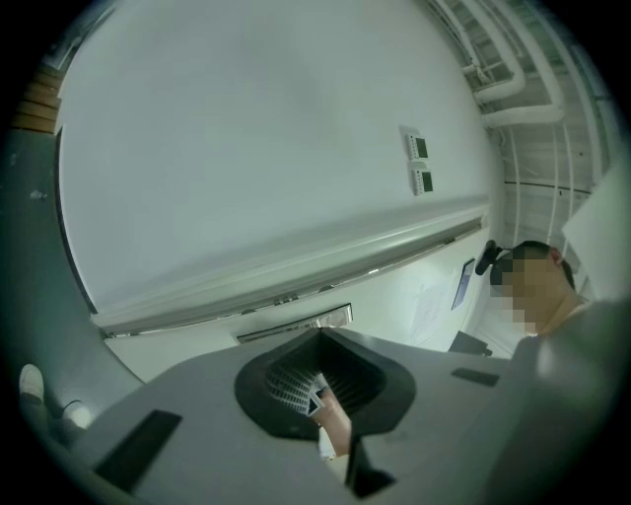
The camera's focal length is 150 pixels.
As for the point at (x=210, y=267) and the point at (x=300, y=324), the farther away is the point at (x=300, y=324).
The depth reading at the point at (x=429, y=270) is 0.491 m.
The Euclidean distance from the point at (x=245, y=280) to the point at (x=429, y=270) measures 0.625 m.
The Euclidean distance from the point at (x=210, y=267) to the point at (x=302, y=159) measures 0.338 m.
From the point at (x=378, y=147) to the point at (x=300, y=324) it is 0.531 m.
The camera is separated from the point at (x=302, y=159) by 0.307 m.
